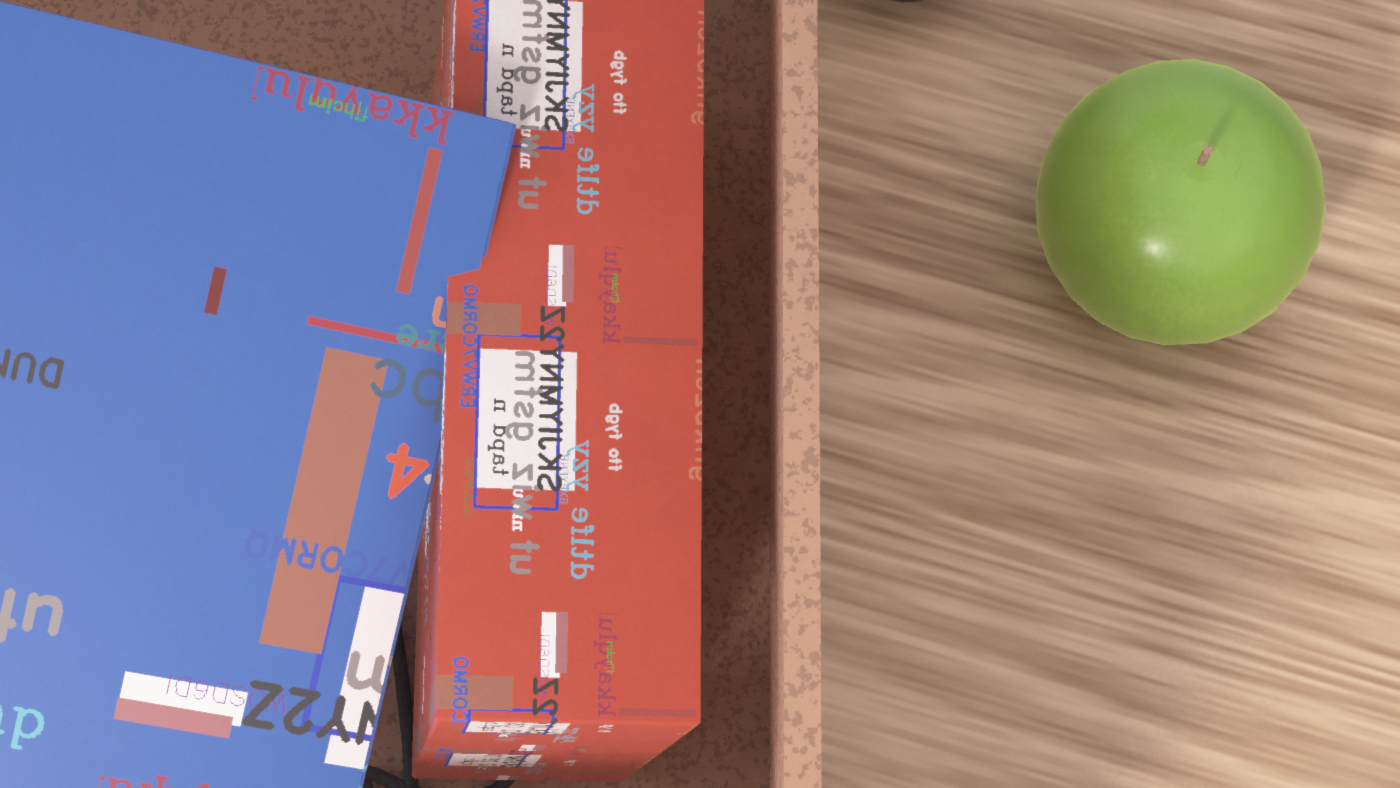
viewer distance to the spot at pixel (331, 392) (inches): 24
the spot at pixel (333, 779) depth from viewpoint (inches): 25
farther target (the spot at pixel (1222, 115), the box seen at (570, 403)): spot at pixel (1222, 115)
